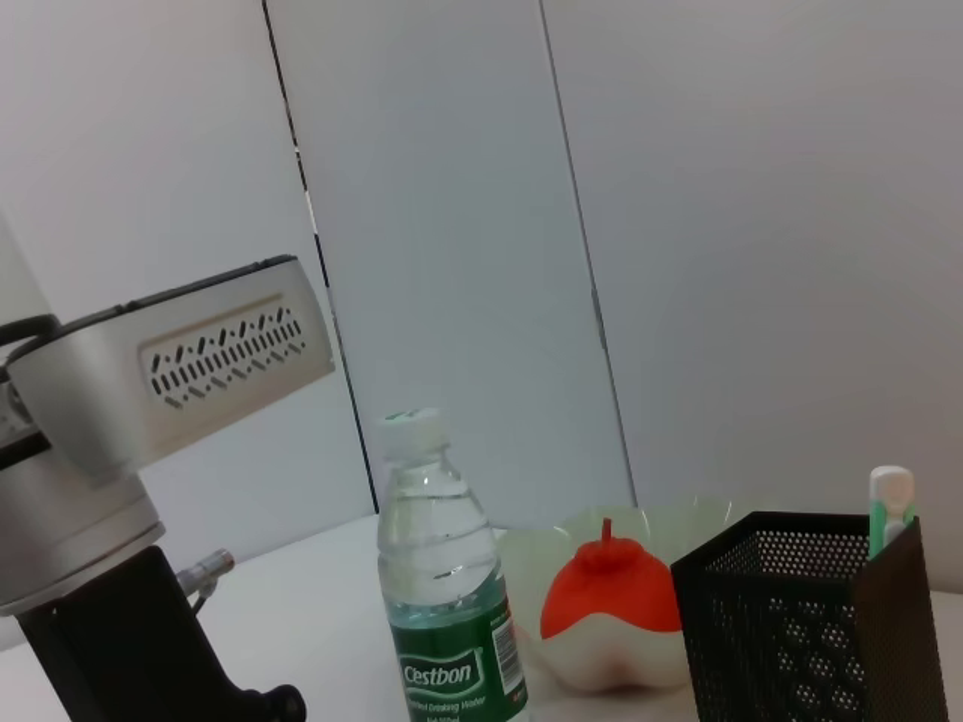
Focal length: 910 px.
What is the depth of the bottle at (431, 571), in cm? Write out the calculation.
Actual span ~ 5.8 cm
Edges: (381, 582), (499, 558)
Span in the image = sqrt((499 - 381)**2 + (582 - 558)**2) = 120 px
Distance from the camera = focal length * actual span / span in the image = 910 * 5.8 / 120 = 44.0 cm
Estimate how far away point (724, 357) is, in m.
0.616
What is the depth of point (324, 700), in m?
0.568
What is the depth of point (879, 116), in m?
0.502
